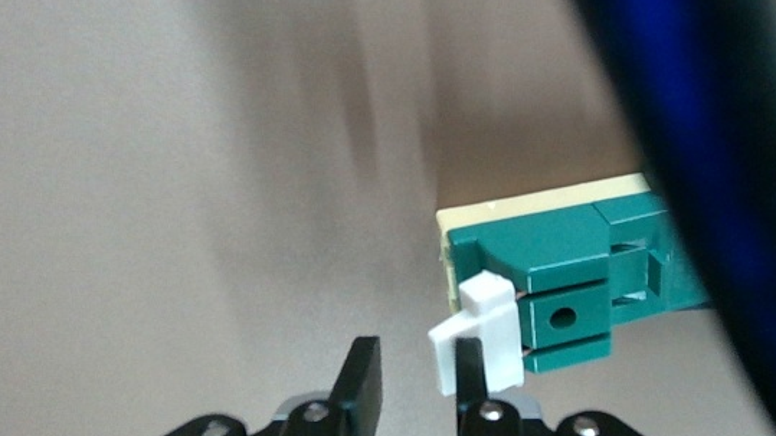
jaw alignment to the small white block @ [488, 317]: Right by 0.021m, up by 0.018m.
